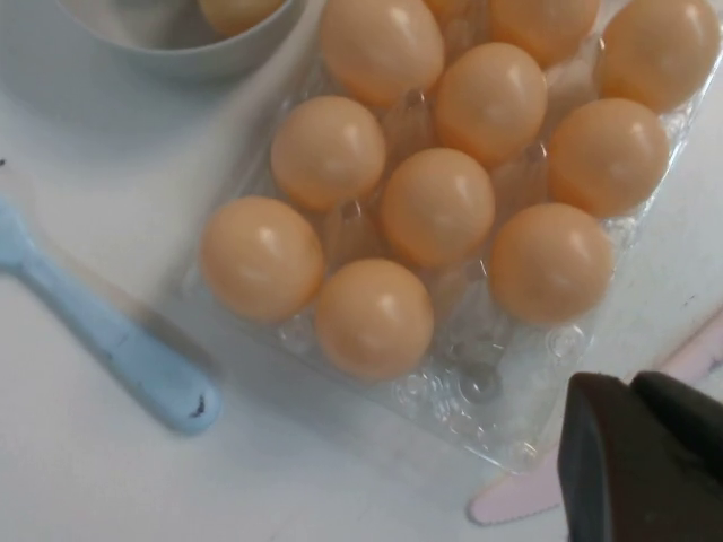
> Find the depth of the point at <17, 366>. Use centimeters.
roughly 32cm
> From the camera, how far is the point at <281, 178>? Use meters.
roughly 0.27m
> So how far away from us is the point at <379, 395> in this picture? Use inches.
roughly 12in
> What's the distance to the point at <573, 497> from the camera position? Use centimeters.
roughly 11cm
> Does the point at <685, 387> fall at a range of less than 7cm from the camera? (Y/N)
N
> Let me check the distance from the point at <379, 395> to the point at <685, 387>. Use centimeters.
roughly 20cm
